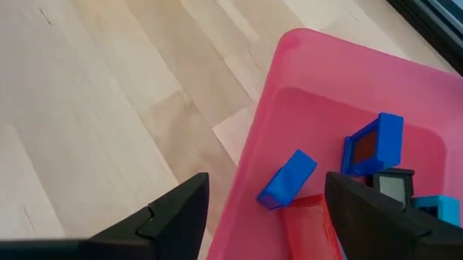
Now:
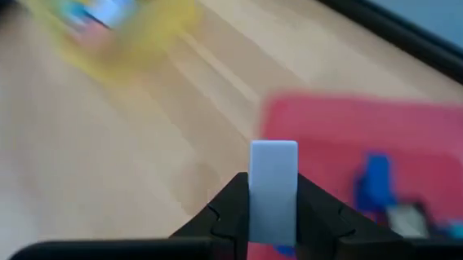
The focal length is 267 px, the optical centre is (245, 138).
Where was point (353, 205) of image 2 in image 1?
[343, 168]
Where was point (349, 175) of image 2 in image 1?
[343, 138]
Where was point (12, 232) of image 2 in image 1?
out of view
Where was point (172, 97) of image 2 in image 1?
[157, 19]
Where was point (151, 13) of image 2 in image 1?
out of view
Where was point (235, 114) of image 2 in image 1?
[231, 53]
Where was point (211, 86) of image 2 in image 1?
[206, 16]
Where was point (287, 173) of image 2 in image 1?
moved
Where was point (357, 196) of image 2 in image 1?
[350, 159]
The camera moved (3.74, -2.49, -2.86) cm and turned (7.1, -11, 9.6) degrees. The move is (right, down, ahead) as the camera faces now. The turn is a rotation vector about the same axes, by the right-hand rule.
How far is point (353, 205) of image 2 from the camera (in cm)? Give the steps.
Match in image 1: (343, 168)
Lens distortion: small
Corrected for the turn = (343, 168) rotated by (-7.1, 11, -9.6) degrees = (416, 183)
Shift in x = 416 − 353 = 63 px
Pixels from centre = 416 − 245 = 171 px
Depth = (focal length × move right − pixels from centre × move ahead) ÷ shift = (267 × 3.74 − 171 × (-2.86)) ÷ 63 = (998.58 − (-489.06)) ÷ 63 = 1487.64 ÷ 63 = 23.6 cm
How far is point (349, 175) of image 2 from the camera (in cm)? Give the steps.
Match in image 1: (343, 138)
Lens distortion: small
Corrected for the turn = (343, 138) rotated by (-7.1, 11, -9.6) degrees = (408, 150)
Shift in x = 408 − 349 = 59 px
Pixels from centre = 408 − 245 = 163 px
Depth = (focal length × move right − pixels from centre × move ahead) ÷ shift = (267 × 3.74 − 163 × (-2.86)) ÷ 59 = (998.58 − (-466.18)) ÷ 59 = 1464.76 ÷ 59 = 24.8 cm
